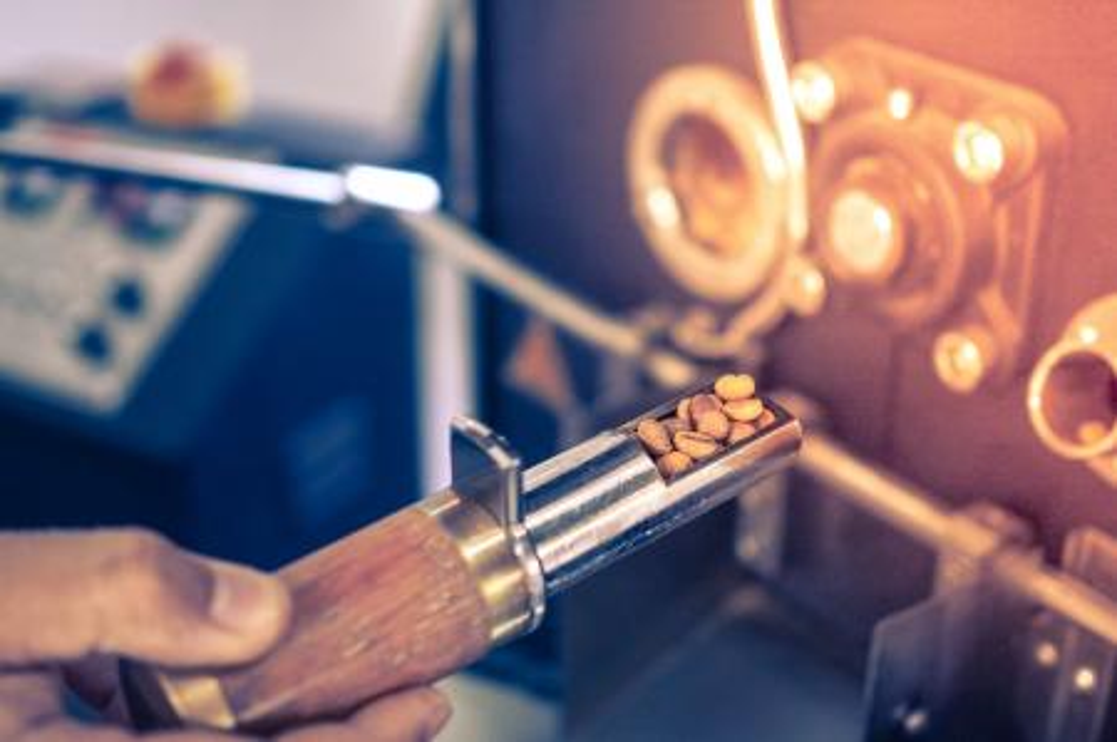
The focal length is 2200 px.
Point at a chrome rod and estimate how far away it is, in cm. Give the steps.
Position in the image: (634, 495)
Edges: (527, 532), (800, 438)
Span in the image = sqrt((800 - 527)**2 + (532 - 438)**2) = 289 px
Real span ~ 7.9 cm
Depth = focal length * real span / span in the image = 2200 * 7.9 / 289 = 60.1 cm
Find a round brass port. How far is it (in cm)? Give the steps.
Position in the image: (708, 182)
Edges: (686, 68), (733, 301)
Span in the image = sqrt((733 - 686)**2 + (301 - 68)**2) = 238 px
Real span ~ 8.8 cm
Depth = focal length * real span / span in the image = 2200 * 8.8 / 238 = 81.3 cm
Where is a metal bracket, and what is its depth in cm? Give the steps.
Position in the image: (497, 492)
Edges: (460, 415), (542, 619)
Span in the image = sqrt((542 - 460)**2 + (619 - 415)**2) = 220 px
Real span ~ 5.9 cm
Depth = focal length * real span / span in the image = 2200 * 5.9 / 220 = 59.0 cm
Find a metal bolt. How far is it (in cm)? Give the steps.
Position in the image: (865, 234)
Edges: (845, 192), (884, 279)
Span in the image = sqrt((884 - 845)**2 + (279 - 192)**2) = 95 px
Real span ~ 3.1 cm
Depth = focal length * real span / span in the image = 2200 * 3.1 / 95 = 71.8 cm
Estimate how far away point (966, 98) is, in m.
0.68
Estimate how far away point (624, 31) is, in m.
0.82
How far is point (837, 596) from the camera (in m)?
0.80
